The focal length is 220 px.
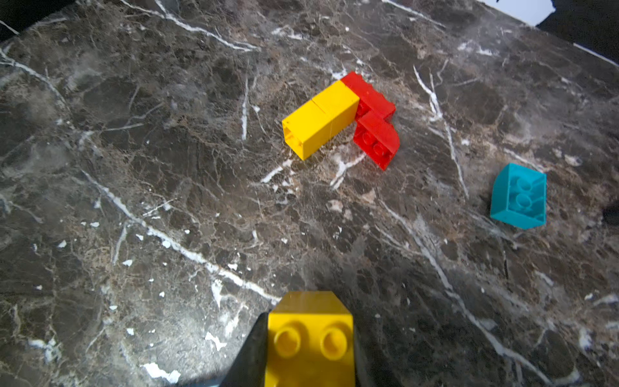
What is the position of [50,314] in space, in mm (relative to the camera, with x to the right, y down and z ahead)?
(-220, 93, 186)

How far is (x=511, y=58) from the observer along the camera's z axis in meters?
0.281

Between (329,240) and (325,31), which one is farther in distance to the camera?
(325,31)

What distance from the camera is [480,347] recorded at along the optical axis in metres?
0.175

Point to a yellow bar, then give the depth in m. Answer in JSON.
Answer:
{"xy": [319, 119], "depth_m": 0.213}

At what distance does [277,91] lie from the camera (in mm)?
266

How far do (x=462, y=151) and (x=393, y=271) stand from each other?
14.7cm

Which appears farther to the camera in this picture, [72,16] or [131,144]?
[72,16]

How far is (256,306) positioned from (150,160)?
0.184 metres

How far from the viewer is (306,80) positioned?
27.1 cm

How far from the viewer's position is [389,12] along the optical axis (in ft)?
1.027

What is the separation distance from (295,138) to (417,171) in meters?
0.132

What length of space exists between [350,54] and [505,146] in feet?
0.682

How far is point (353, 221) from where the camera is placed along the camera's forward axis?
21.1cm

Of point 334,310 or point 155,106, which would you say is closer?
point 334,310

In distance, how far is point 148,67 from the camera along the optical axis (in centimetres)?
28.1

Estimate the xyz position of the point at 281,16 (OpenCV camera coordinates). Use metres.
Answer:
(-0.036, -0.244, 0.311)

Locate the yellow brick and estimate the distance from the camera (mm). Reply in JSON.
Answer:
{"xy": [309, 335], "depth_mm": 79}

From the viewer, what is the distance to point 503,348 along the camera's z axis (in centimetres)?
17.5

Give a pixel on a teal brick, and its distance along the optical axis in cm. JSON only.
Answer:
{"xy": [519, 197], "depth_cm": 19.6}
